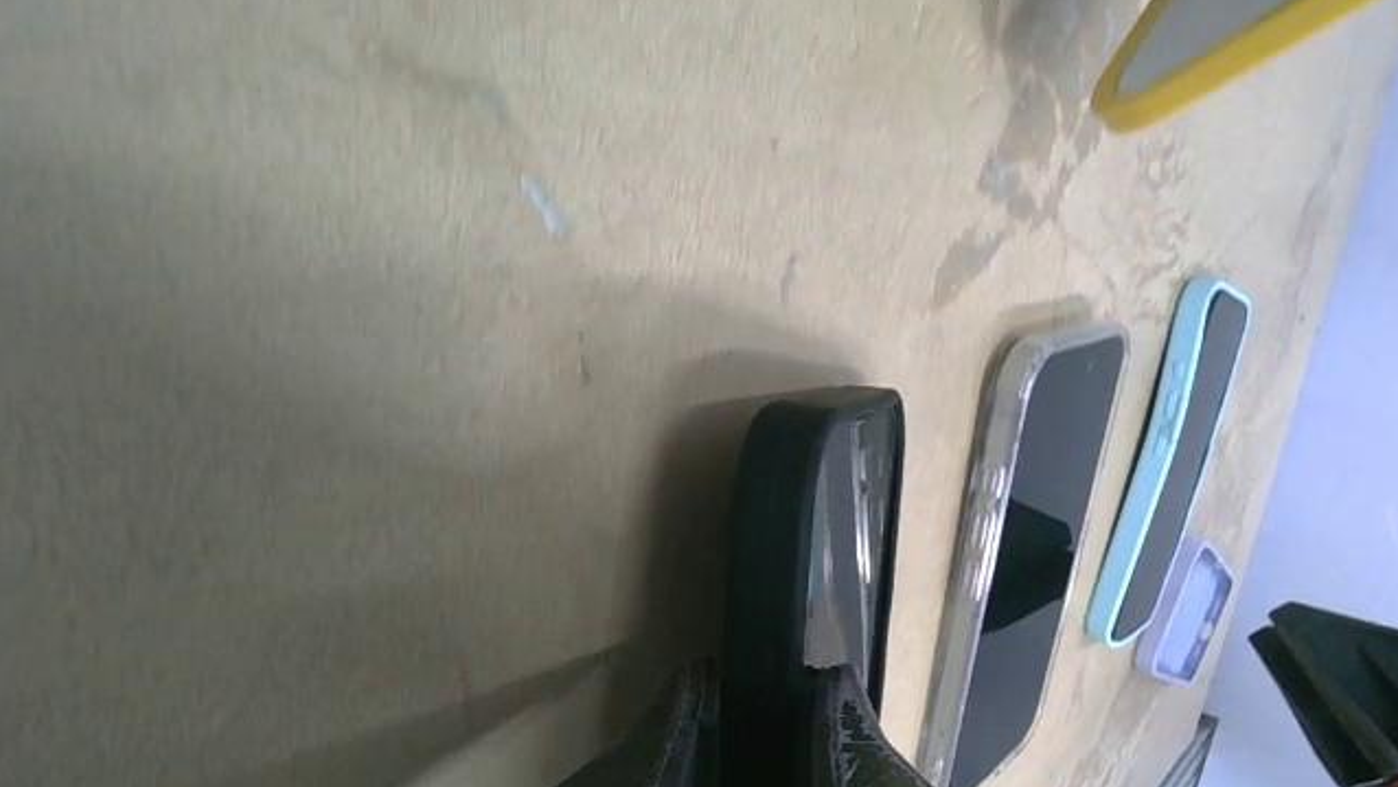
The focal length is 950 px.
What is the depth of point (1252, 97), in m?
0.358
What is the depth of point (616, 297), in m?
0.132
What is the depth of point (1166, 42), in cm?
17.2
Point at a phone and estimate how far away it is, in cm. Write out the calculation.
Position in the image: (1212, 305)
Edge pixels: (1116, 647), (1223, 281)
Size in pixels = sqrt((1223 - 1116)^2 + (647 - 281)^2) = 381 px
Actual size ≈ 15.3 cm
Depth = focal length * actual size / size in pixels = 950 * 15.3 / 381 = 38.1 cm
